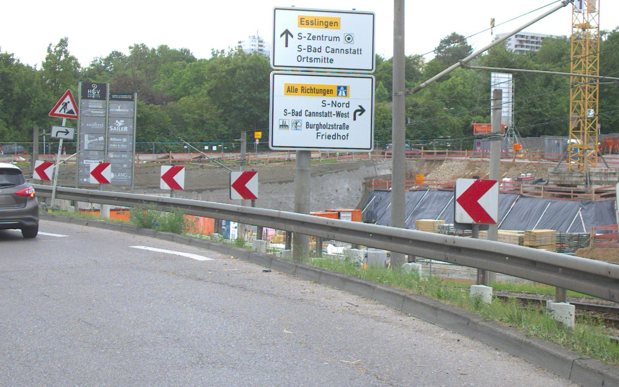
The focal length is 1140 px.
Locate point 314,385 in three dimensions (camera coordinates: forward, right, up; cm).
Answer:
(793, 3, -133)

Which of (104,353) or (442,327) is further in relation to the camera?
(442,327)

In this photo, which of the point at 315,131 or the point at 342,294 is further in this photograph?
the point at 315,131

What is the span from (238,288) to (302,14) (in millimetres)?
5910

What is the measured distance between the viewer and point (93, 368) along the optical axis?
8589mm

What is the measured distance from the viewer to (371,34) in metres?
18.7

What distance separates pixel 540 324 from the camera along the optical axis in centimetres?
1047

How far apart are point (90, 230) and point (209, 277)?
31.4ft

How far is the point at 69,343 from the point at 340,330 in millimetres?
2467

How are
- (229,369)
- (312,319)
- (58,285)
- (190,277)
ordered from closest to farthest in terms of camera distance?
1. (229,369)
2. (312,319)
3. (58,285)
4. (190,277)

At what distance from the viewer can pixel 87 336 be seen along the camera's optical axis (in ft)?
33.6

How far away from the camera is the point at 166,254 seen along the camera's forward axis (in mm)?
18613

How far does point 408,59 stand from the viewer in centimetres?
1873

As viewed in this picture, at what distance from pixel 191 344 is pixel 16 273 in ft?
24.2

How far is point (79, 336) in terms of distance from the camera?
404 inches

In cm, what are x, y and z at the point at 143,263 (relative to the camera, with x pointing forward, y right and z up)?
(1756, -255, -107)

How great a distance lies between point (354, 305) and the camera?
12419mm

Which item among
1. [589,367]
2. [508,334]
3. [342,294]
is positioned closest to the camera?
[589,367]

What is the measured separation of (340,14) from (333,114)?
5.32ft

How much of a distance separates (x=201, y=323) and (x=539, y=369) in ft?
12.3

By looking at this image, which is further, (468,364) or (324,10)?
(324,10)

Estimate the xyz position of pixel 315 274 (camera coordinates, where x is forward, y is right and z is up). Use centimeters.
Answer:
(1524, 8, -108)

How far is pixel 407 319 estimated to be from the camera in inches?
448
